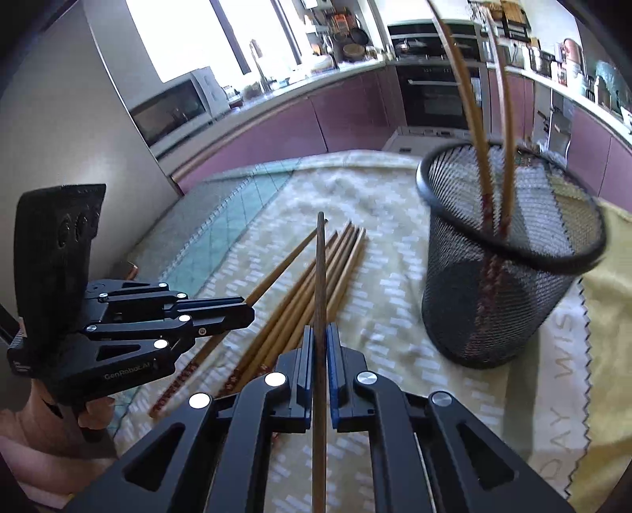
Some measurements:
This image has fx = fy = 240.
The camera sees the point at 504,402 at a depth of 9 cm.
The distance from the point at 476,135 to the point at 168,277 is 33 cm.
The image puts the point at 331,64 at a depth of 146 cm.
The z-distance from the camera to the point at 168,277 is 27 cm.
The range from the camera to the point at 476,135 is 8 cm.
